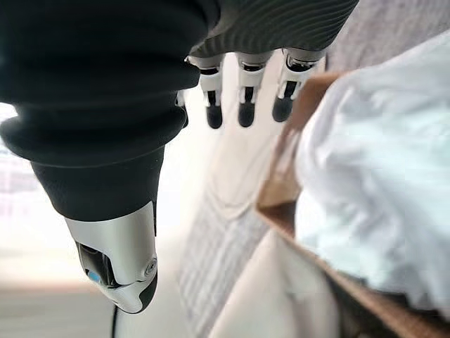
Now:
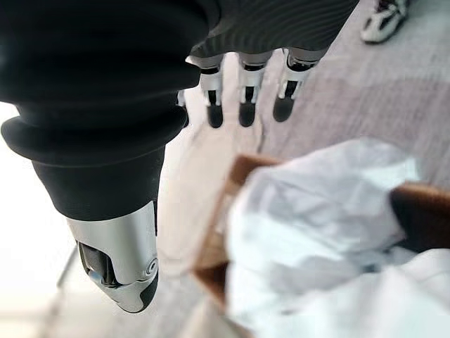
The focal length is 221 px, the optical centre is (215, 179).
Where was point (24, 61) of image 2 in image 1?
on the gripper
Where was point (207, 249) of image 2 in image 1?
[268, 188]
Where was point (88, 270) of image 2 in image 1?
on the gripper
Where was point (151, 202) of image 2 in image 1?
on the gripper
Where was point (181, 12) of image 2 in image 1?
on the gripper
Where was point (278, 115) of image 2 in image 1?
on the gripper
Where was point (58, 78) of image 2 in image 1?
on the gripper
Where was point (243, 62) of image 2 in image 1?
on the gripper
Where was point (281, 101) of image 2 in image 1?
on the gripper
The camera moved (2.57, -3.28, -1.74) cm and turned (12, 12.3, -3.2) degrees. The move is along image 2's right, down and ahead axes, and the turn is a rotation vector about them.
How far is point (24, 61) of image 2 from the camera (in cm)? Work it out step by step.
In image 1: it moves with the camera, so can't triangulate
Estimated depth ≈ 3.9 cm
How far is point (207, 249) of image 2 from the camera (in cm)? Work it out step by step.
In image 1: (268, 188)
Lens distortion: small
Without the rotation = (268, 188) rotated by (-12, -12.3, 3.2) degrees = (218, 236)
Disparity in y = 236 − 249 = -13 px
Pixels from centre = 236 − 179 = 57 px
Depth = (focal length × move down − pixels from centre × move ahead) / disparity = (221 × (-3.28) − 57 × (-1.74)) / (-13) = (-724.88 − (-99.18)) / (-13) = -625.7 / (-13) = 48.1 cm
